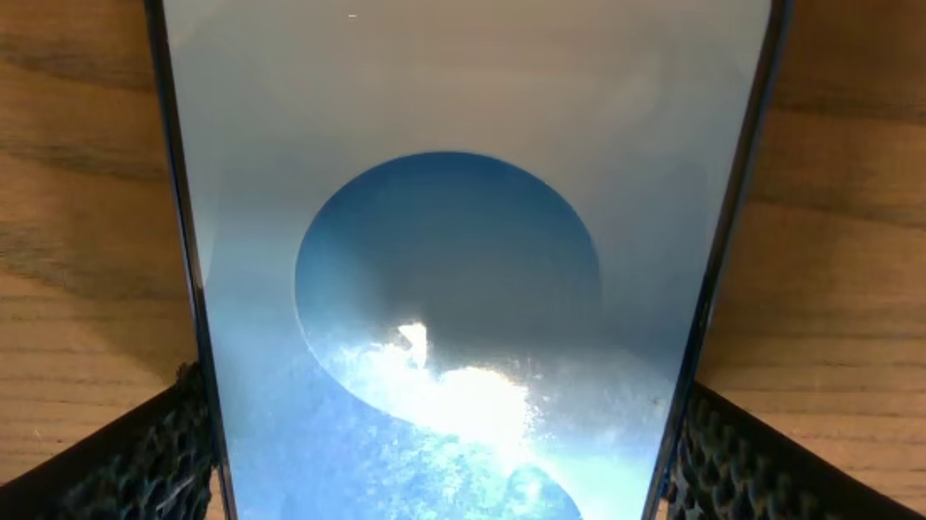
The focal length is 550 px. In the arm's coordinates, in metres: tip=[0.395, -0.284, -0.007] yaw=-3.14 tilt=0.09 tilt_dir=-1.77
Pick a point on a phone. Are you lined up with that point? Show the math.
Phone: at (462, 91)
Where the gripper would land: (436, 412)
Gap right in the image ≈ 0.003 m
Gap up in the image ≈ 0.056 m
Image right, in the arm's axes = (cos(yaw), sin(yaw)) = (cos(-3.14), sin(-3.14)) = (-1.000, -0.002)
Image up, in the arm's axes = (-sin(yaw), cos(yaw)) = (0.002, -1.000)
Move = gap right × image right + gap up × image up = 0.003 × (-1.000, -0.002) + 0.056 × (0.002, -1.000) = (-0.003, -0.056) m
New position = tip + move = (0.395, -0.284) + (-0.003, -0.056) = (0.392, -0.340) m
Distance to move = √((-0.003)² + (-0.056)²) = 0.056 m
Lined up (within 0.02 m)? 0.056 ≥ 0.02, so no
